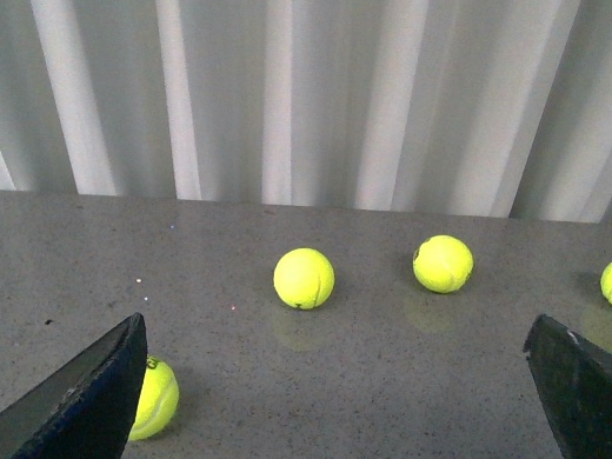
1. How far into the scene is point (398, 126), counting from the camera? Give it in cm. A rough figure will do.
67 centimeters.
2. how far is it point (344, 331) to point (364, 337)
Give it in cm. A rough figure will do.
2 centimeters.
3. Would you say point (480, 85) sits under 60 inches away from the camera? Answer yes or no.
Yes.
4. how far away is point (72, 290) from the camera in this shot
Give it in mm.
530 millimeters.
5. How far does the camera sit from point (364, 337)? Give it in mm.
499 millimeters.
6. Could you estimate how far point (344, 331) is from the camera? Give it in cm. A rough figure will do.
51 centimeters.
